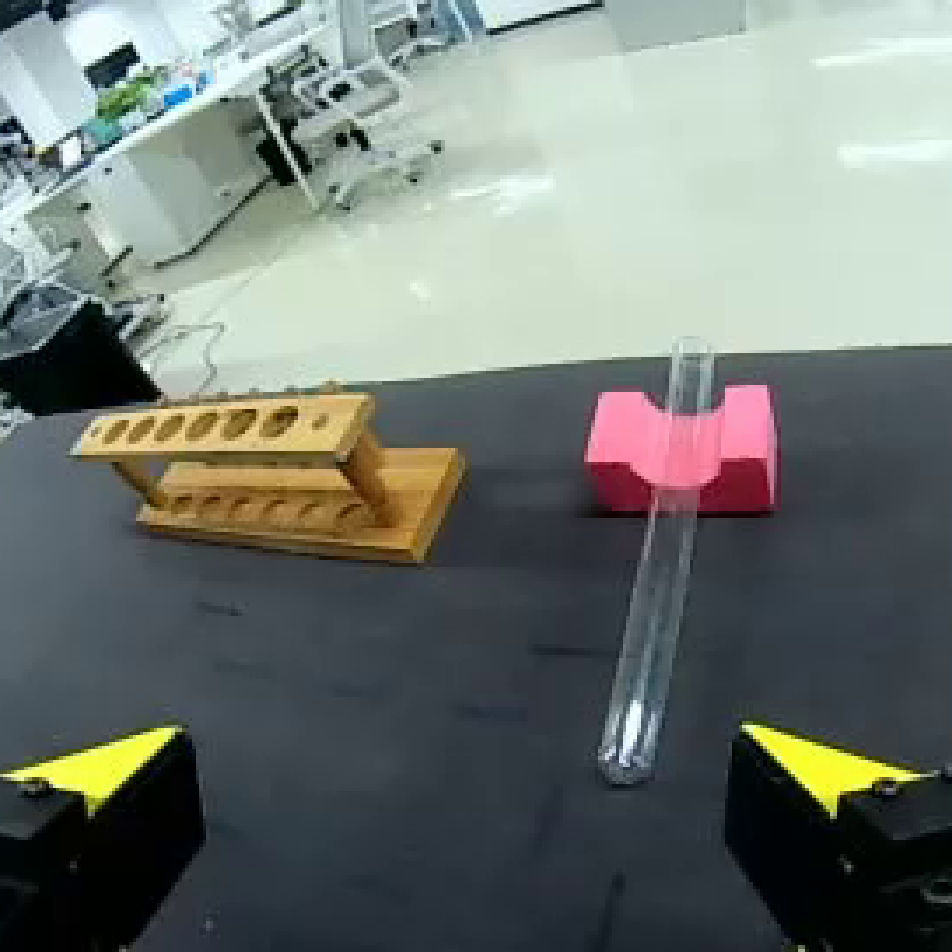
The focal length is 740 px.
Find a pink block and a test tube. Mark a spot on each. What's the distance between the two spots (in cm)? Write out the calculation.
Pink block: pixel (624, 453), depth ≈ 31.6 cm
Test tube: pixel (663, 558), depth ≈ 30.8 cm
Offset in the image plane ≈ 4.7 cm
Depth offset = 31.6 - 30.8 = 0.8 cm
Straight-line distance = √(offset in the image plane² + depth offset²) = √(4.7² + 0.8²) = 4.8 cm
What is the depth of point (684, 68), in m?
2.942
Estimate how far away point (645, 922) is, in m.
0.213
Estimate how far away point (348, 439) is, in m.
0.320
